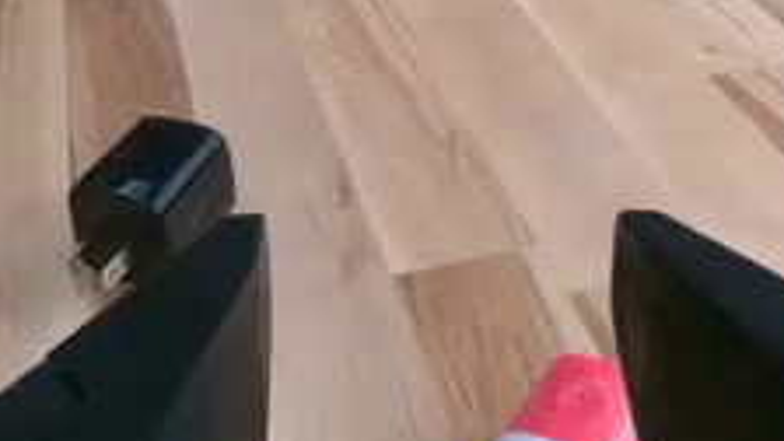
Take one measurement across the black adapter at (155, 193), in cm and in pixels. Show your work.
Physical size ≈ 5.4 cm
Edge pixels: (86, 263), (220, 129)
Size in pixels = √((220 - 86)² + (263 - 129)²) = 190 px
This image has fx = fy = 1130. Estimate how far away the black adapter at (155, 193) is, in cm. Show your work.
Depth = focal length · physical size / size in pixels = 1130 · 5.4 / 190 = 32.1 cm
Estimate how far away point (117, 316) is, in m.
0.08
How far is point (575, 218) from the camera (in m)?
0.34
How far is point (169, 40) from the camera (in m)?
0.46
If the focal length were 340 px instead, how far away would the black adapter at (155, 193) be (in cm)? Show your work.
Depth = focal length · physical size / size in pixels = 340 · 5.4 / 190 = 9.7 cm
